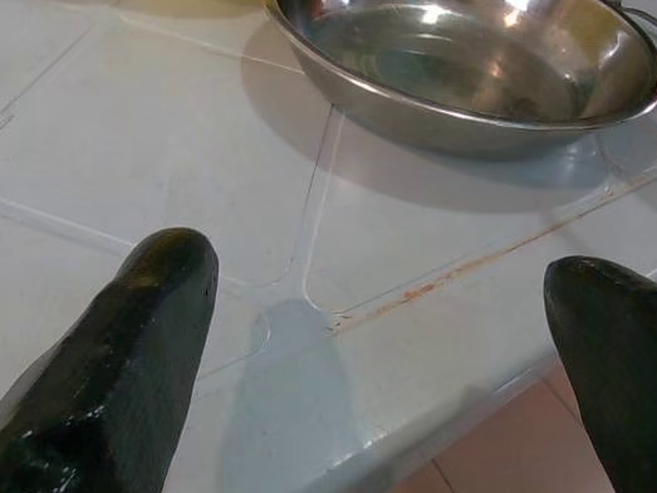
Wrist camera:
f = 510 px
**Question:** What distance is the point at (366,430) from the camera at? Report lengths in inches. Roughly is fine. Answer in a sentence.
**Answer:** Its depth is about 5 inches.

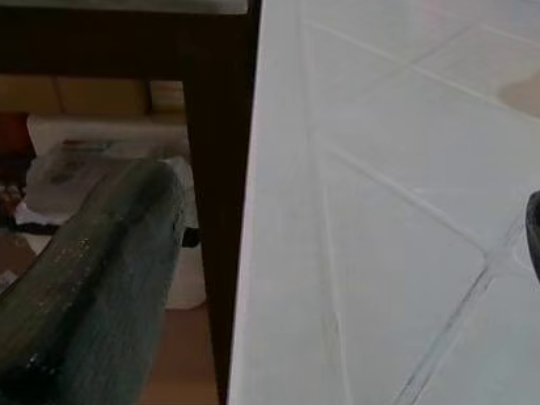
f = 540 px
**Question:** What distance is the point at (39,113) from the camera at? Report lengths in inches. Roughly is fine. Answer in a sentence.
**Answer:** Its depth is about 41 inches.

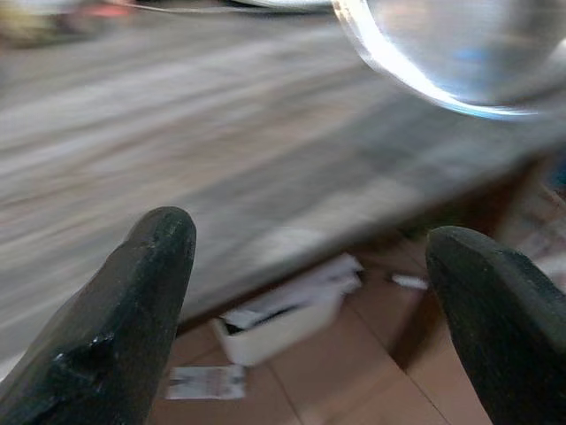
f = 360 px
**Question:** What distance is the point at (498,391) from the camera at? Report lengths in inches. Roughly is fine. Answer in a sentence.
**Answer:** Its depth is about 3 inches.

